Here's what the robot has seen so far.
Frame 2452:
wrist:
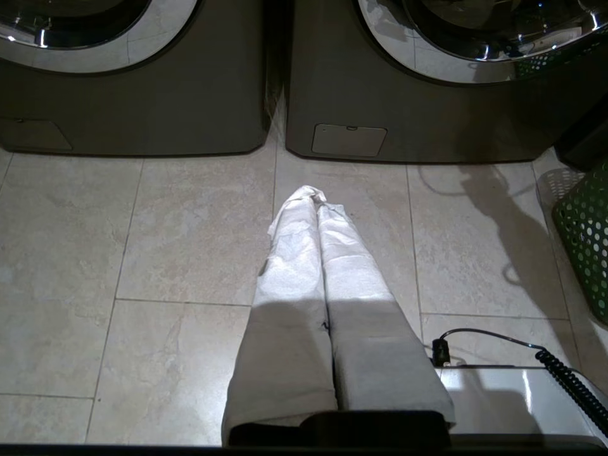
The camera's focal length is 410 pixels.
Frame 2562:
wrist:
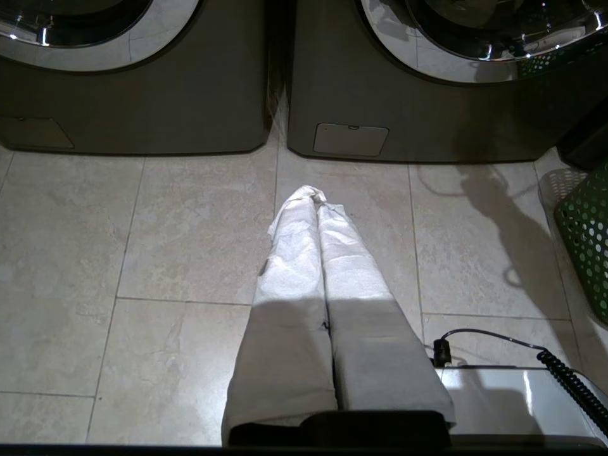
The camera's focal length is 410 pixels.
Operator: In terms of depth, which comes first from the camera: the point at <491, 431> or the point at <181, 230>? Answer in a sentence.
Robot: Of the point at <491, 431> and the point at <181, 230>, the camera is closer to the point at <491, 431>.
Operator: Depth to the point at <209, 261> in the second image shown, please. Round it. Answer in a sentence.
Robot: Relative to the camera, the point at <209, 261> in the second image shown sits at a depth of 95 centimetres.
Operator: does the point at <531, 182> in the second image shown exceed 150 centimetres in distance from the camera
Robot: No.
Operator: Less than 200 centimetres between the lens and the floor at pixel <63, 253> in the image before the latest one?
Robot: Yes.
